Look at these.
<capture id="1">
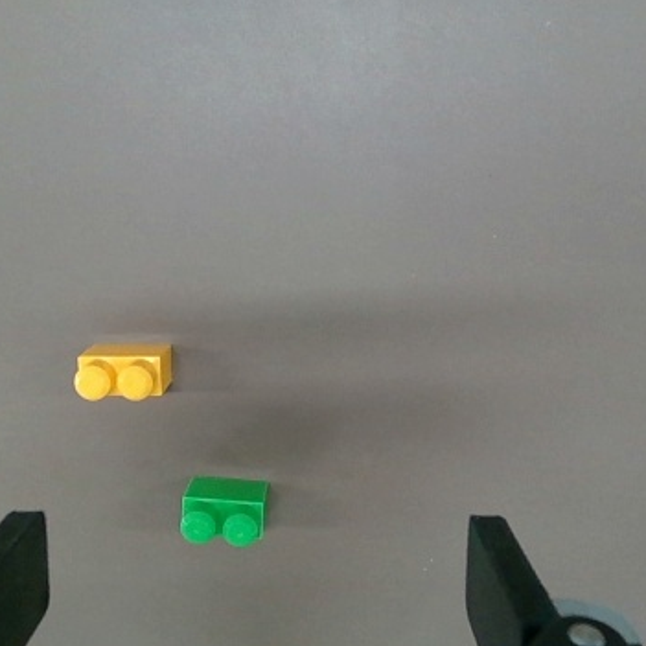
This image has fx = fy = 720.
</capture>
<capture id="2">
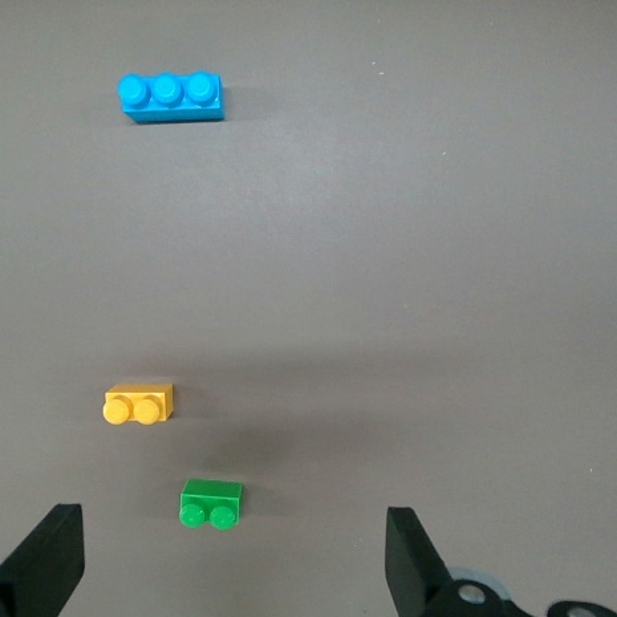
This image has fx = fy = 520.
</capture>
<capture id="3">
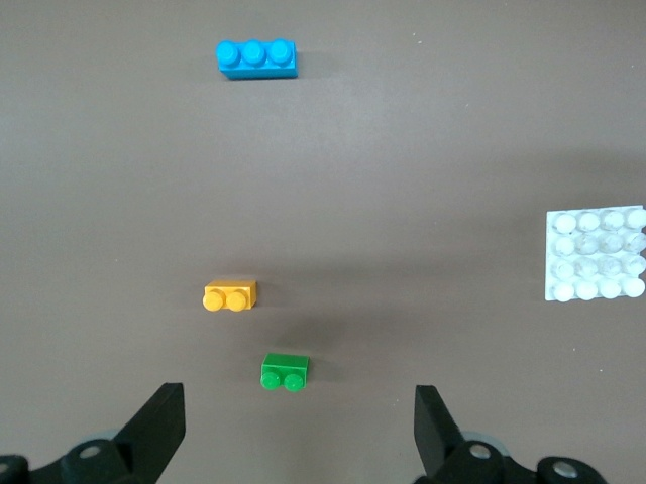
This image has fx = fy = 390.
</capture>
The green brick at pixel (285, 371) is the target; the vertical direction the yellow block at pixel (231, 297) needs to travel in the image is down.
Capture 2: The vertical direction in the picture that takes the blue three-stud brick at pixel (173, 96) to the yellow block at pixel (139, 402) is down.
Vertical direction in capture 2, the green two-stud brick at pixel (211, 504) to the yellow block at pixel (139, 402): up.
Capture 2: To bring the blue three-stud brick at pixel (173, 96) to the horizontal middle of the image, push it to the right.
